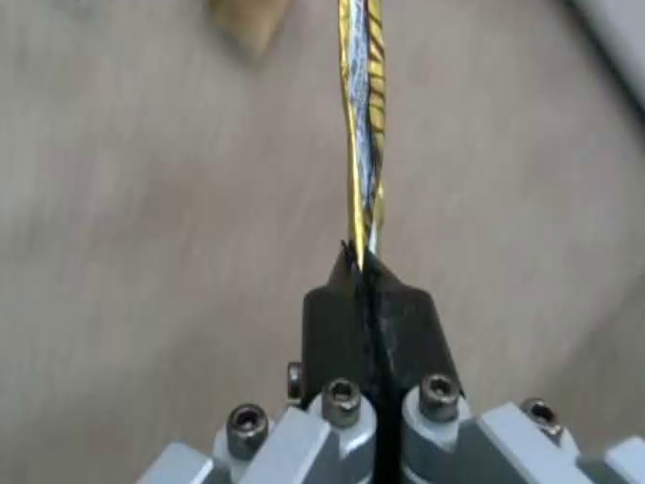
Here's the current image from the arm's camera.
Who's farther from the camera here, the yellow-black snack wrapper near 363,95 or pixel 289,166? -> pixel 289,166
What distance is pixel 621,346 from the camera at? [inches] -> 23.1 in
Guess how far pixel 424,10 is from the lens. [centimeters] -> 67.3 cm
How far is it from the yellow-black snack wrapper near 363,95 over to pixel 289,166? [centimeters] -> 24.9 cm
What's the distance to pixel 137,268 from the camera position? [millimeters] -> 281 mm
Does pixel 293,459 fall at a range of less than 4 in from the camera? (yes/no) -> yes
